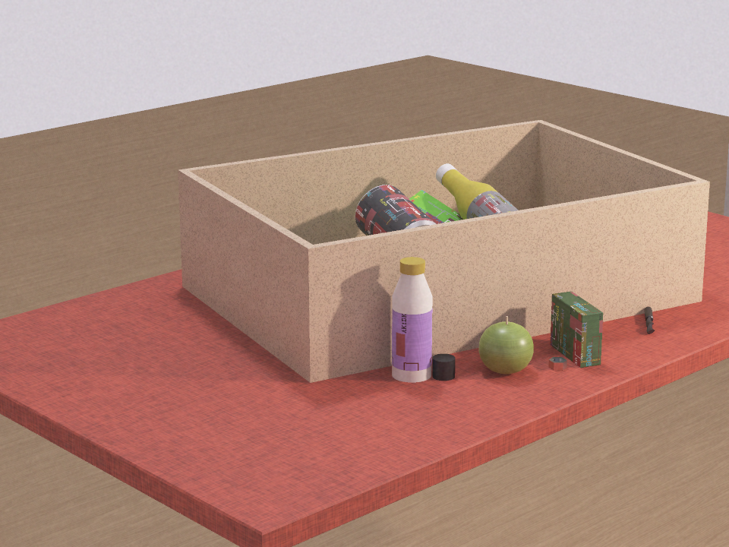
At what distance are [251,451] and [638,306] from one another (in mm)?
651

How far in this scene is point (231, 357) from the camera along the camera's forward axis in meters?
2.083

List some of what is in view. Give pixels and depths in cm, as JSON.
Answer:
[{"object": "nut", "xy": [557, 363], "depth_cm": 203.6}, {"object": "bottle", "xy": [411, 324], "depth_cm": 198.0}]

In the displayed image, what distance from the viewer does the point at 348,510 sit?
1.720 meters

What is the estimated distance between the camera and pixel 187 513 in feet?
5.683

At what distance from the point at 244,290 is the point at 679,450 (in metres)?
2.150

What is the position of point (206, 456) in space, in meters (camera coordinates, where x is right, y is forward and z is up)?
(-0.171, 1.807, -0.200)

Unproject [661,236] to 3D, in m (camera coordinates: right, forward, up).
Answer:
(0.395, 2.206, 0.049)

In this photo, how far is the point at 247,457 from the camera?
5.922 ft

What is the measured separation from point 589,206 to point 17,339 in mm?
757

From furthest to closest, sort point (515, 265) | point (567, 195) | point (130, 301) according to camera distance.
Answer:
point (567, 195)
point (130, 301)
point (515, 265)

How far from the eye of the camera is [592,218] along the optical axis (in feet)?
7.025

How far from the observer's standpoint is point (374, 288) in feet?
6.594

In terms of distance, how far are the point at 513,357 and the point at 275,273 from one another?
0.310 meters

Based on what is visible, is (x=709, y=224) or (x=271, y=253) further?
(x=709, y=224)

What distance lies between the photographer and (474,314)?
2.094 meters

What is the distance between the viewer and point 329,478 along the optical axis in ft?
5.764

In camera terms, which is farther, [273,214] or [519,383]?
[273,214]
